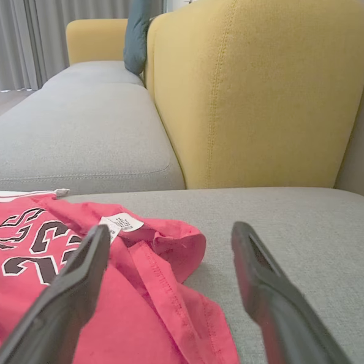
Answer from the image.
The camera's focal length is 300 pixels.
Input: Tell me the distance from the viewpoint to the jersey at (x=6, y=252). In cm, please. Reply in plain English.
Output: Relative to the camera, the jersey at (x=6, y=252) sits at a depth of 29 cm.
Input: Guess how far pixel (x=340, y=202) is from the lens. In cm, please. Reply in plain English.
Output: The photo places pixel (x=340, y=202) at a depth of 48 cm.
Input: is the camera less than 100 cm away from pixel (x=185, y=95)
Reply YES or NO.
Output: YES
